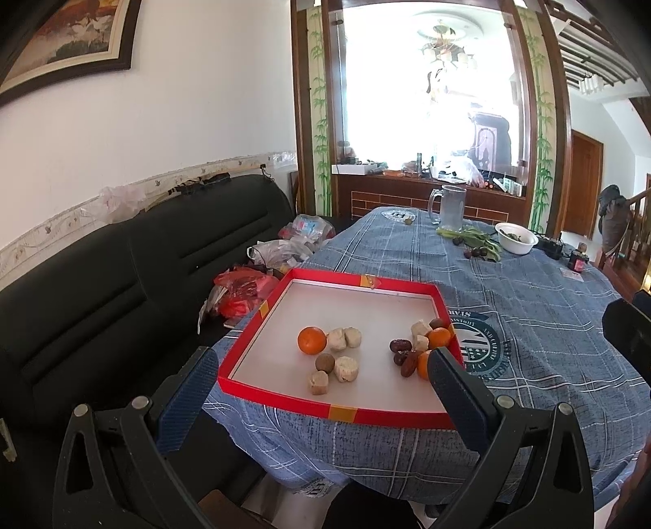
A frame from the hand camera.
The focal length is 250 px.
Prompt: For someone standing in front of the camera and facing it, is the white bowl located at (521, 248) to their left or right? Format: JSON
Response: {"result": "left"}

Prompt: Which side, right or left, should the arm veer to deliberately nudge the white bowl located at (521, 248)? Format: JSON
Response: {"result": "right"}

